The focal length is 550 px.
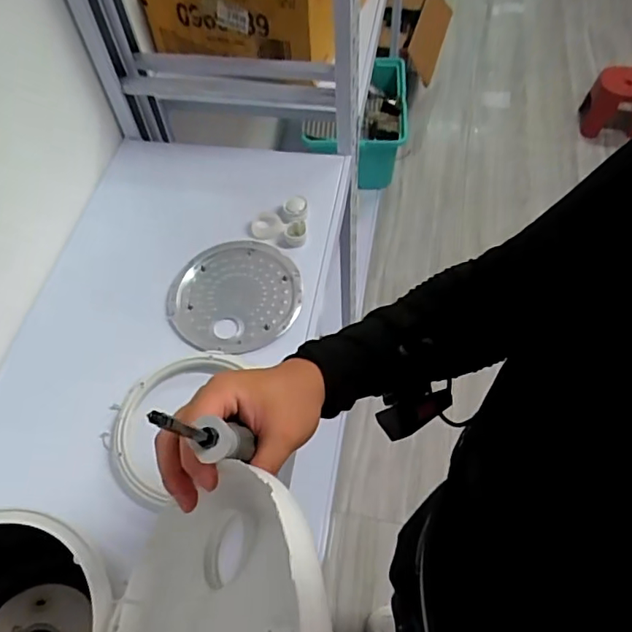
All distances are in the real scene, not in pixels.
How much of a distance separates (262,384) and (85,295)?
680 millimetres

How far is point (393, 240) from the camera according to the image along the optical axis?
2170mm

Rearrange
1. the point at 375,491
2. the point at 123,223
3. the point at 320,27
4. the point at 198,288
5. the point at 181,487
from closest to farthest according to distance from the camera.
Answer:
the point at 181,487 → the point at 198,288 → the point at 123,223 → the point at 320,27 → the point at 375,491

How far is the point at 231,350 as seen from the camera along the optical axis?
71.8 cm

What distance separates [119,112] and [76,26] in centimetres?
16.1

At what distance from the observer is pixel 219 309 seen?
0.77 meters

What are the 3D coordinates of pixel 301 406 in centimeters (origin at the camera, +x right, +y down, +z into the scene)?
(-1.1, 6.6, 39.8)

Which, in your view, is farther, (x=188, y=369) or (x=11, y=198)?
(x=11, y=198)

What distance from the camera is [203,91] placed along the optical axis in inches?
37.68

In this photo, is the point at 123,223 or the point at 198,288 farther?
the point at 123,223

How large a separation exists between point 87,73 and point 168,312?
449mm

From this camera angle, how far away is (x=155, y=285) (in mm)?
990

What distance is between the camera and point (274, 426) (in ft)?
1.26

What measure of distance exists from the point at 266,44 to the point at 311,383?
2.746 feet

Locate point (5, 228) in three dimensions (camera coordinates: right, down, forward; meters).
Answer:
(-0.541, -0.153, 0.955)

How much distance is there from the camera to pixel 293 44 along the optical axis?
1.06 m

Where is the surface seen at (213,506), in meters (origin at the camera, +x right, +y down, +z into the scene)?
(-0.067, 0.124, 0.357)

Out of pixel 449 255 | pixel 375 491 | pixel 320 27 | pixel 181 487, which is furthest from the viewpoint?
pixel 449 255

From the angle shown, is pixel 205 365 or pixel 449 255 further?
pixel 449 255

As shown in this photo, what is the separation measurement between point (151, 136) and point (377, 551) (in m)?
1.21

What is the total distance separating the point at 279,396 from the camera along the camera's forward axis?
39.1 cm

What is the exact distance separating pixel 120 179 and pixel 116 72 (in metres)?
0.20

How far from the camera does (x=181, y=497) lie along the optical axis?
1.171 ft
